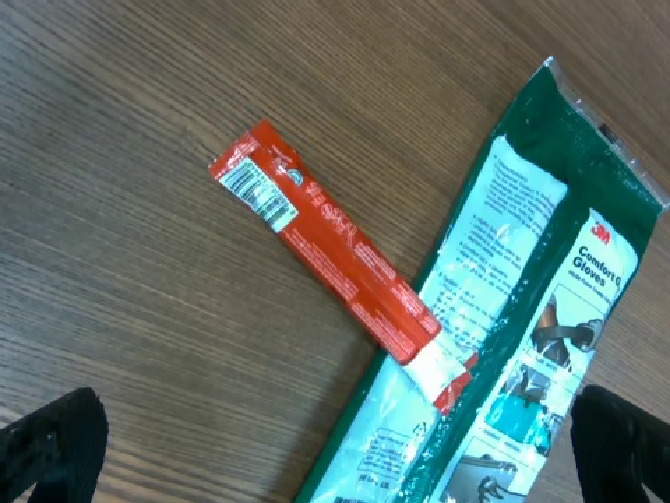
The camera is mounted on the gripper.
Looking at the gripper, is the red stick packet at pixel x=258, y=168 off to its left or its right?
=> left
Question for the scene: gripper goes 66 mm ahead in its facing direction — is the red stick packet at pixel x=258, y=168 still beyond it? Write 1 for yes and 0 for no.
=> 1
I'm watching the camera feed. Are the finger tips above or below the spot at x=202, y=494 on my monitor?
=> above
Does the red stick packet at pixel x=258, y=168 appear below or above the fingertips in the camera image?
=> above
